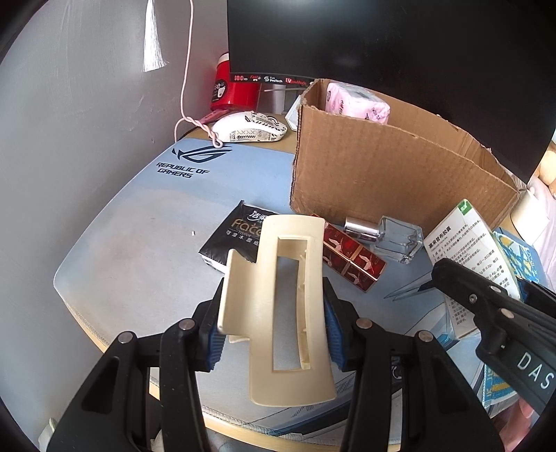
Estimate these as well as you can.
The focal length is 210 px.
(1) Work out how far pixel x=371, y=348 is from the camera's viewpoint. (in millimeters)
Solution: 62 millimeters
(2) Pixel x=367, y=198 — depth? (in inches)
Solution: 6.3 inches
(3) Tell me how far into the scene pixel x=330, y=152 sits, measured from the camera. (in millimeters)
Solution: 142 millimeters
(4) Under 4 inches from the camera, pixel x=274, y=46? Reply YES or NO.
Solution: NO
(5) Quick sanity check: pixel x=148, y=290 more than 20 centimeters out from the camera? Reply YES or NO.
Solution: NO
